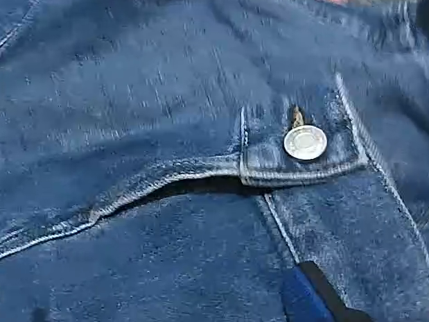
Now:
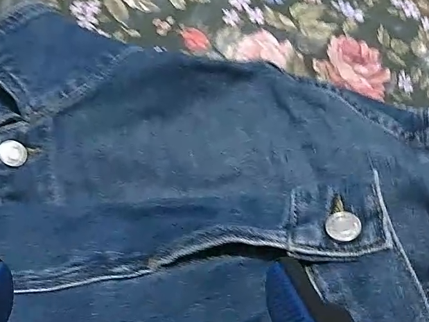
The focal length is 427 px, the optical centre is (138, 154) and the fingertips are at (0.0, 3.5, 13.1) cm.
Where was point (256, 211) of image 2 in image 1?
[201, 137]
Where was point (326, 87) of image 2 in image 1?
out of view
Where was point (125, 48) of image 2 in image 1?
out of view
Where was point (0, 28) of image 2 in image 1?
out of view
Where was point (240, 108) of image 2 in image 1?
[177, 30]
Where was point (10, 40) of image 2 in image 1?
out of view
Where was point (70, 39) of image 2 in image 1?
out of view
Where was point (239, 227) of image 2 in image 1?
[183, 161]
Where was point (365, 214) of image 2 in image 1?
[330, 126]
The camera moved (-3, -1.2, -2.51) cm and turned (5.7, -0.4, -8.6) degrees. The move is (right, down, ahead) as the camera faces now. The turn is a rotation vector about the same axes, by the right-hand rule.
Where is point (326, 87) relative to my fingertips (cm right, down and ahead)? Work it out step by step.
In image 1: out of view, so can't triangulate
Estimated depth ≈ 23.9 cm
Right of the camera ≈ 11.4 cm
Down from the camera ≈ -4.1 cm
Offset = (right, down, depth) − fingertips = (11.4, -4.1, 23.9) − (0.0, 3.5, 13.1) = (11.4, -7.6, 10.8) cm
Between the fingers? no
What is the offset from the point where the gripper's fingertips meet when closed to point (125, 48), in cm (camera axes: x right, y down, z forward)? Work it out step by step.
In image 1: out of view, so can't triangulate
Estimated depth ≈ 25.9 cm
Right of the camera ≈ -0.8 cm
Down from the camera ≈ -6.6 cm
Offset = (right, down, depth) − fingertips = (-0.8, -6.6, 25.9) − (0.0, 3.5, 13.1) = (-0.8, -10.1, 12.8) cm
Between the fingers? no
